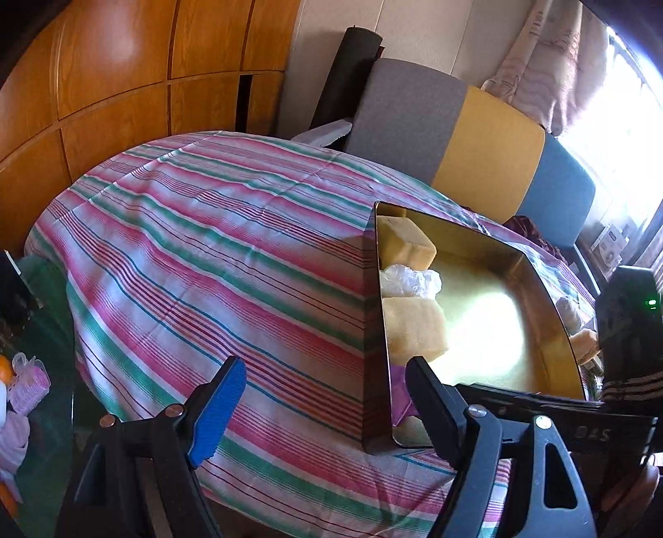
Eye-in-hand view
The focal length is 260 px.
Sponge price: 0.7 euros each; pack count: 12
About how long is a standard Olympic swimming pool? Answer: 50 metres
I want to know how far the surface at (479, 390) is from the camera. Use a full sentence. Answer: The surface at (479, 390) appears at a camera distance of 12.2 cm.
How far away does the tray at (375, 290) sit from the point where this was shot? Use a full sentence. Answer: From the viewpoint of this photo, the tray at (375, 290) is 21.6 cm away.
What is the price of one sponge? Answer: 0.7 euros
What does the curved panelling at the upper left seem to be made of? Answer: It seems to be made of wood.
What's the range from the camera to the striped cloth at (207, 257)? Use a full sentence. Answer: The camera is separated from the striped cloth at (207, 257) by 26.3 cm.
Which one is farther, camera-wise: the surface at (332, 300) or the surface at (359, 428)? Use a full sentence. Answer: Checking the surface at (332, 300) against the surface at (359, 428), the farther from the camera turns out to be the surface at (332, 300).
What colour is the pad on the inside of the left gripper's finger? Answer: Bright blue.
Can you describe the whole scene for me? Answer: A round table is covered with a striped cloth, and a shiny gold-coloured box holding a few pale yellow blocks and other items sits on it. Black robot grippers reach in from the bottom of the view. Behind the table are wooden panelling, a chair with a grey, yellow and blue back, and a bright curtained window.
